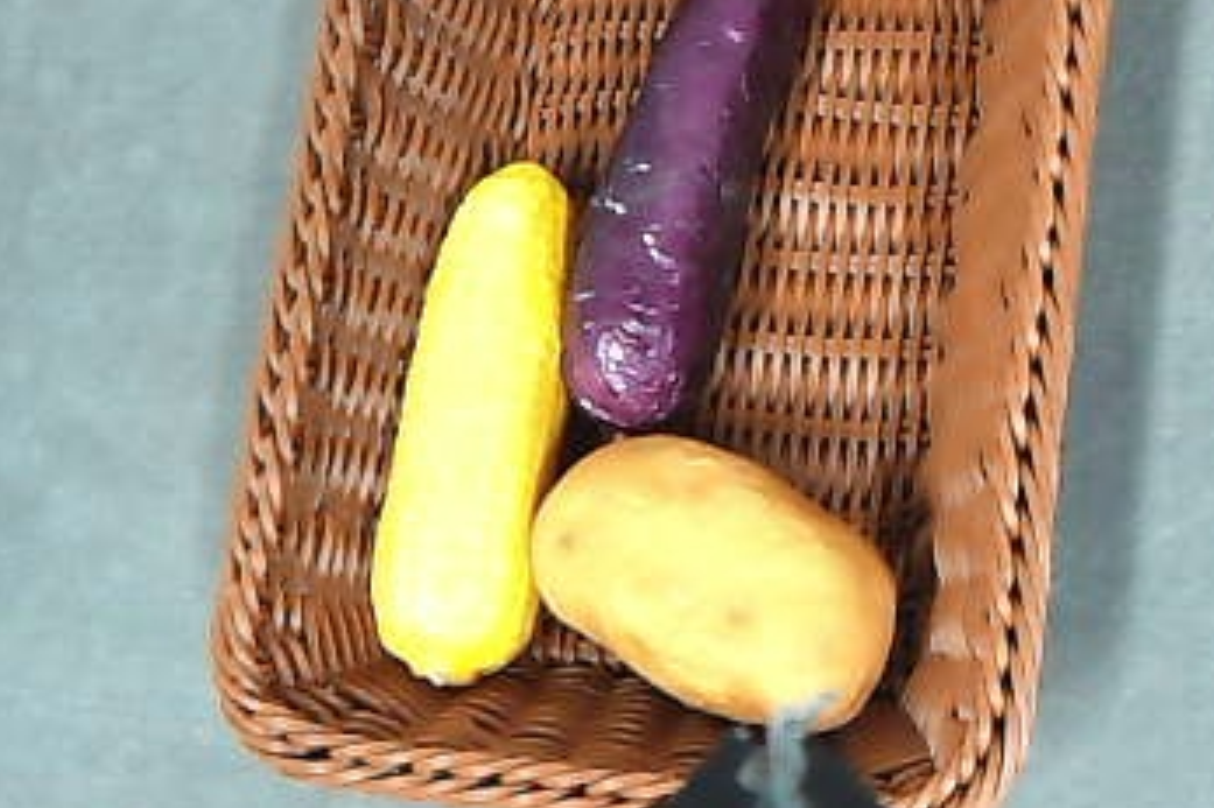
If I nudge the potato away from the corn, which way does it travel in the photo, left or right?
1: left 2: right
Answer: 2
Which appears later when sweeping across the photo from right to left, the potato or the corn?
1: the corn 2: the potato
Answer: 1
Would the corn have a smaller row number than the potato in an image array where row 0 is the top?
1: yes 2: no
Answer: 1
